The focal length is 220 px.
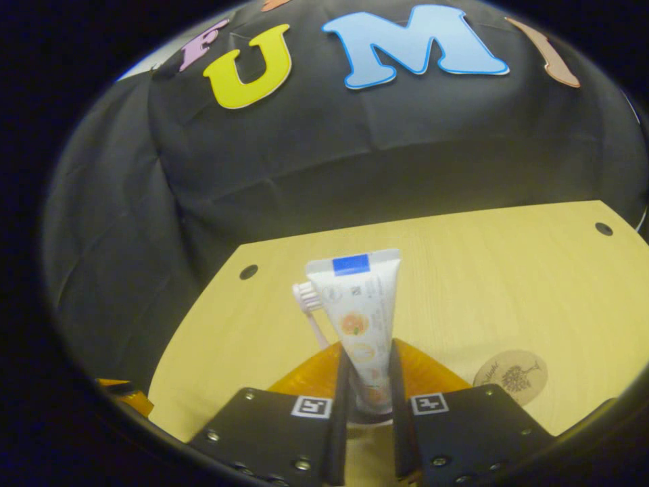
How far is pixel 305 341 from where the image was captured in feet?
0.95

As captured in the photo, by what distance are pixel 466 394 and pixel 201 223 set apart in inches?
32.30

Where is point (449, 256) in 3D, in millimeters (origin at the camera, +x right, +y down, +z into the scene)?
(217, 24, 335)

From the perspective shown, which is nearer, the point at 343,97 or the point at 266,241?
the point at 343,97

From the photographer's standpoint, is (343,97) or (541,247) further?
(343,97)

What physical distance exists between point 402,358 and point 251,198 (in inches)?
23.55

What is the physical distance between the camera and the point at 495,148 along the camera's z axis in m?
0.32

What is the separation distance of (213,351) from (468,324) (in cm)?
42.3

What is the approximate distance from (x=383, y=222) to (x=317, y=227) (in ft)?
0.60

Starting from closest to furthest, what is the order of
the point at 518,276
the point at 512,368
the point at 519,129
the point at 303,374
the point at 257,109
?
the point at 303,374 → the point at 512,368 → the point at 518,276 → the point at 519,129 → the point at 257,109

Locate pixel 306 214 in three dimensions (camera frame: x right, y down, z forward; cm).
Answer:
(-5.0, -8.8, 58.5)

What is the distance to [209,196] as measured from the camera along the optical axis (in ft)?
2.03

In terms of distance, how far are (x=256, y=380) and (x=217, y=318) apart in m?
0.21

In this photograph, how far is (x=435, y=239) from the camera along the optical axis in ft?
1.29

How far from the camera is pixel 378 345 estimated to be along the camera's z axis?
0.10 m

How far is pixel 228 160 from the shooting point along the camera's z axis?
1.768 feet

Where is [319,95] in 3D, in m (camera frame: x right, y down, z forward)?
(-0.032, -0.373, 0.381)

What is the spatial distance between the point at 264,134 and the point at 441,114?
1.362 feet

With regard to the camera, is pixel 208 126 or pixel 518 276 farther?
pixel 208 126

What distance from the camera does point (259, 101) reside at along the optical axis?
41.8cm

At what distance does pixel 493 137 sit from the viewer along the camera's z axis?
1.001 ft

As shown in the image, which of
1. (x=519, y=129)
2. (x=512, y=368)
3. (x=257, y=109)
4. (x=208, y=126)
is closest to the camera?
(x=512, y=368)

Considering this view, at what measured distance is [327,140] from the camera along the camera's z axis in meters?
0.45
